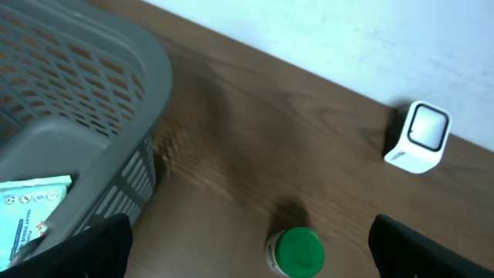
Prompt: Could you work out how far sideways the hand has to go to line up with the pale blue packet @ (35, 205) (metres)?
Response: left 0.289 m

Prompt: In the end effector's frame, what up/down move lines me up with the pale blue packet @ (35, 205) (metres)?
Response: down 0.156 m

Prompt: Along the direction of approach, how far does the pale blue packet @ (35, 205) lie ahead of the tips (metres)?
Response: 0.191 m

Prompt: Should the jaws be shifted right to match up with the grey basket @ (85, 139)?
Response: nope

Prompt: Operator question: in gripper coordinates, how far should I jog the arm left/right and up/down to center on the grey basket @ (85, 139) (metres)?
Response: left 0.265 m, down 0.106 m

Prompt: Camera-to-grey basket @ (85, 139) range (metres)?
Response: 0.404 m

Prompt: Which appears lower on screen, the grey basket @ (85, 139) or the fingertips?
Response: the fingertips

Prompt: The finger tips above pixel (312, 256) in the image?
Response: yep

